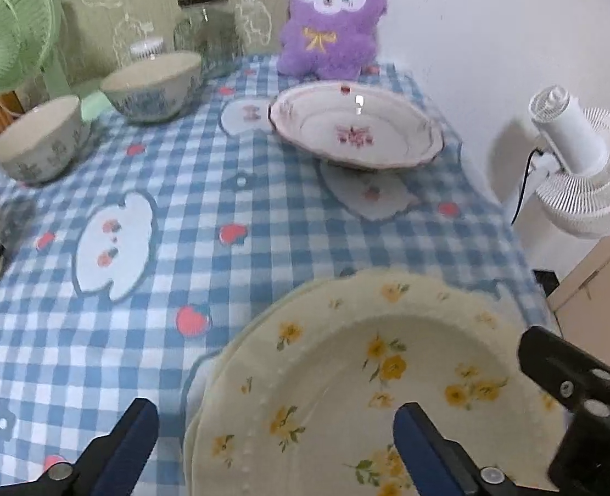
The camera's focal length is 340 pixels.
What distance separates the spot at pixel <250, 186> from the camera? Tell me briefly. 29.4 cm or so.
How far into the scene is the spot at pixel <412, 161>, counting from the camera? Tell me briefly. Somewhere near 28.0 cm.
How far is the spot at pixel <14, 384> from me, looking through this camera? Tell me briefly. Estimated at 16.5 cm.
Quick one: depth of the spot at pixel <443, 418>? Tell me briefly. The depth is 16.3 cm.
Find the distance between the spot at pixel <274, 119> and the camera. Tell me briefly. Maybe 31.1 cm.
The spot at pixel <431, 138> farther than the spot at pixel <89, 414> by? Tell me briefly. Around 15.6 cm deeper.
